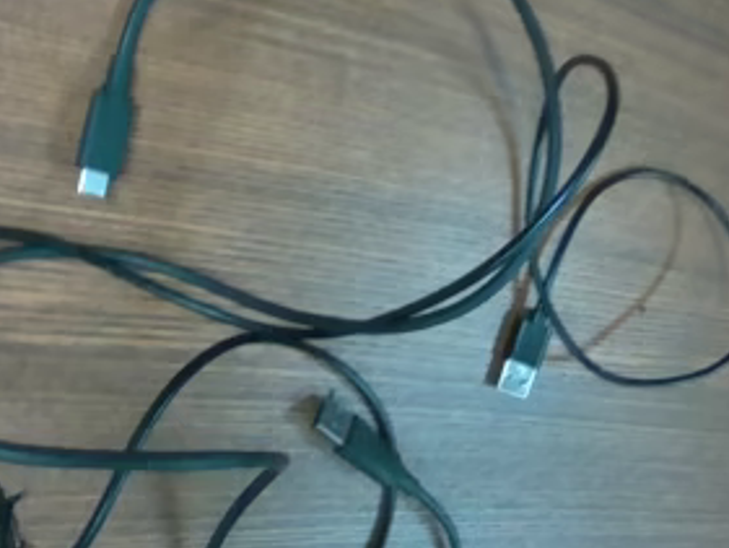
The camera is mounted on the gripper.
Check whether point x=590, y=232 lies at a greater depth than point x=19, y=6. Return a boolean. true
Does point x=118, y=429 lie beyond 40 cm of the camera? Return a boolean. false
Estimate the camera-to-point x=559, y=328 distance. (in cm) ~34.4 cm
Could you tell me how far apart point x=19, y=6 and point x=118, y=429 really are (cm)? ~12.6 cm
